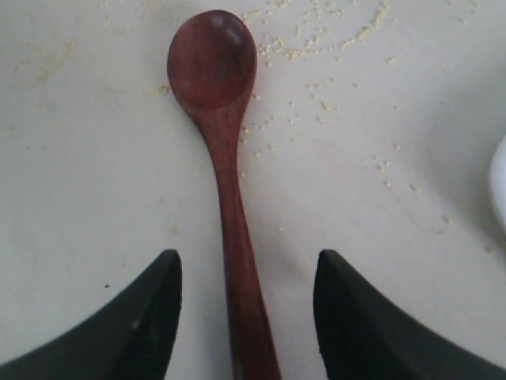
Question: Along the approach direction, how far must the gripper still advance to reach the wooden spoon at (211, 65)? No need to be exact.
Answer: Something like 0.08 metres.

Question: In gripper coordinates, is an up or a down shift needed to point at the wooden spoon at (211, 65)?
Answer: Go up.

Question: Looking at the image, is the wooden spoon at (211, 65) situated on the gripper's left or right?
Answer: Pretty sure it's left.

